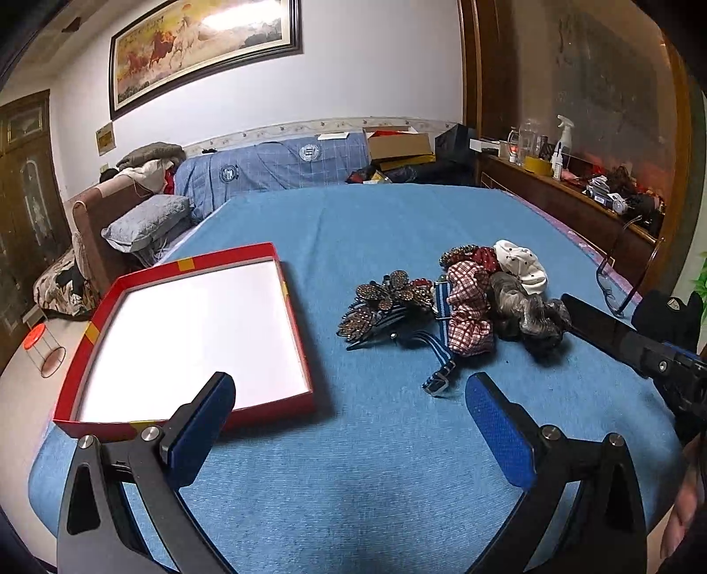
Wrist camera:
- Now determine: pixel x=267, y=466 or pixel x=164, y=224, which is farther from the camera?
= pixel x=164, y=224
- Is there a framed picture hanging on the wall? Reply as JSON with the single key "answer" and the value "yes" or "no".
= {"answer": "yes"}
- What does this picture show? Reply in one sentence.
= Two gripper jaws reach over a blue-covered surface holding an open red-edged box and a pile of hair accessories, with a sofa and a framed picture in the background.
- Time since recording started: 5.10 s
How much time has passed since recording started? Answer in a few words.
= 5.10 seconds
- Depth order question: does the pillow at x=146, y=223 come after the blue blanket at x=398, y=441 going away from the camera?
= yes
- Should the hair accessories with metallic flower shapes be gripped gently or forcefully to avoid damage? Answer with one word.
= Gently
